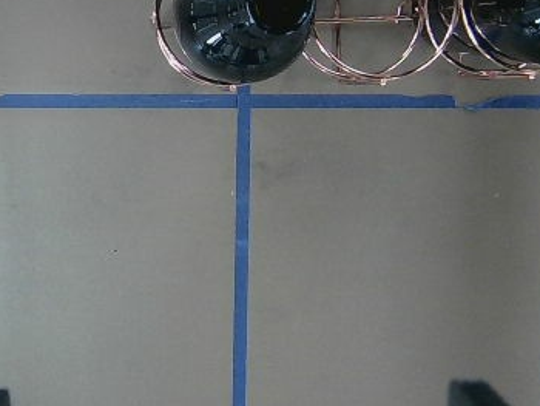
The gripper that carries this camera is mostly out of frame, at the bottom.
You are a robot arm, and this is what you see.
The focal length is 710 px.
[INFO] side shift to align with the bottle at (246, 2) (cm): right: 1.5
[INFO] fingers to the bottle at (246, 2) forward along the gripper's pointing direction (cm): 10.9
